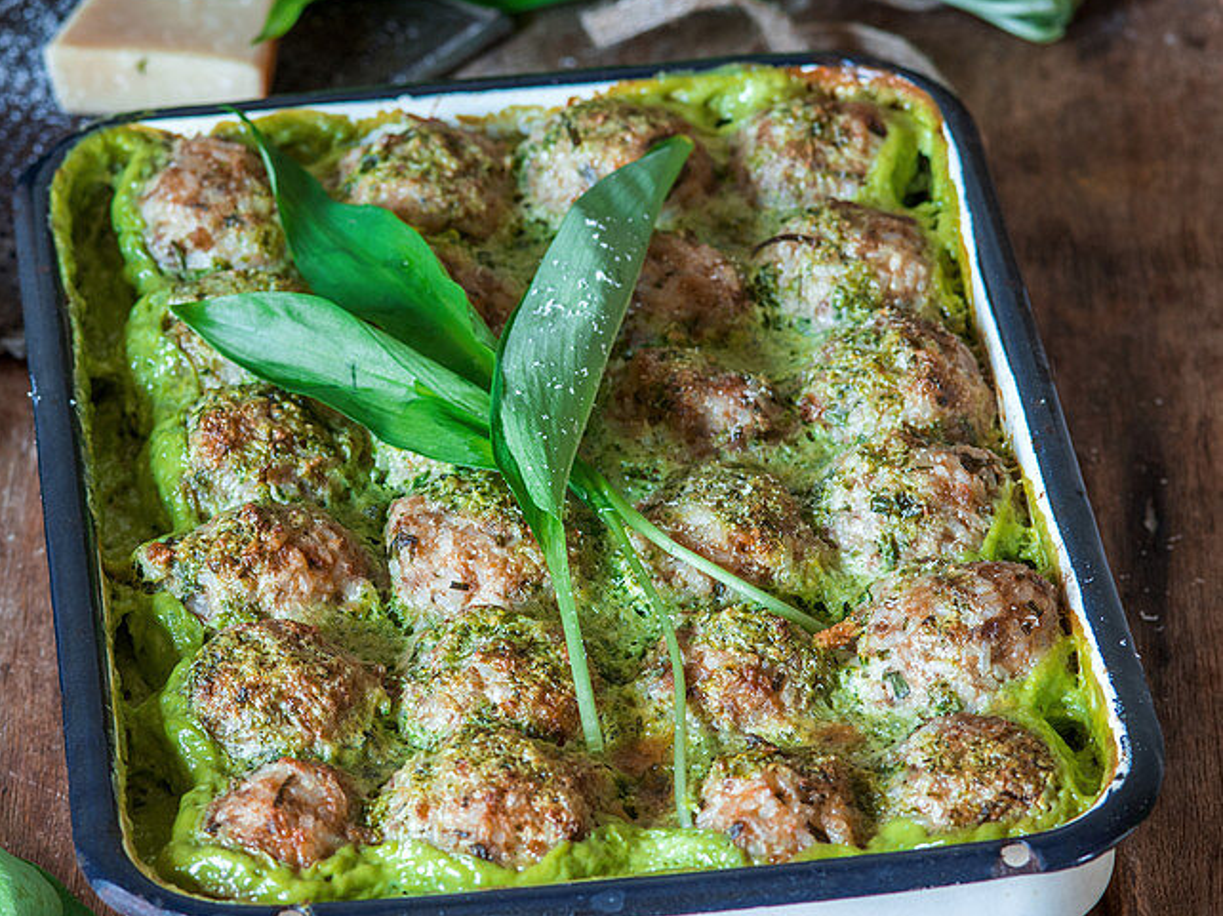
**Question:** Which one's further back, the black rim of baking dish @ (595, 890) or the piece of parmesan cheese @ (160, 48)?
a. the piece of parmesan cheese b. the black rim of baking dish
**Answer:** a.

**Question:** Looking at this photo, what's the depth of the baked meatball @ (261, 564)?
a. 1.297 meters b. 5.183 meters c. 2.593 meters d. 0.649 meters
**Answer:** d.

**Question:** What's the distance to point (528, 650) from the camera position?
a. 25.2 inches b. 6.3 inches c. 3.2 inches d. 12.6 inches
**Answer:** a.

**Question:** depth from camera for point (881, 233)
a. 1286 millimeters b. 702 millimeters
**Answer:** b.

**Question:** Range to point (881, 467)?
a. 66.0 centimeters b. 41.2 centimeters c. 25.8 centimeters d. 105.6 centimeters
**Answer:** a.

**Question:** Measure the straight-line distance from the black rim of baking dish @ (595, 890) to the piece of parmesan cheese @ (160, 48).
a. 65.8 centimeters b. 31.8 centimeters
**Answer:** b.

